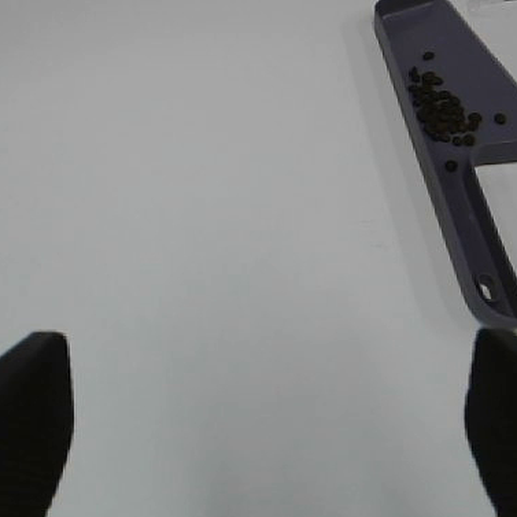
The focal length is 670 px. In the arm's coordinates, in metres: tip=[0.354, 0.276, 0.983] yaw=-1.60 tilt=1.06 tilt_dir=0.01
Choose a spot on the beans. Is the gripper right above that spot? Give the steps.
Beans: at (442, 114)
Going straight down, the gripper lands: below the image
Gap right in the image ~ 0.128 m
Gap up in the image ~ 0.340 m
Image right, in the arm's axes = (cos(yaw), sin(yaw)) = (cos(-1.60), sin(-1.60)) = (-0.029, -1.000)
Image up, in the arm's axes = (-sin(yaw), cos(yaw)) = (1.000, -0.029)
Move = gap right * image right + gap up * image up = 0.128 * (-0.029, -1.000) + 0.340 * (1.000, -0.029) = (0.336, -0.138) m
Goal = tip + move = (0.354, 0.276) + (0.336, -0.138) = (0.690, 0.138) m
Length of the move = sqrt(0.336**2 + (-0.138)**2) = 0.363 m
Lined up (within 0.02 m)? 0.363 >= 0.02, so no
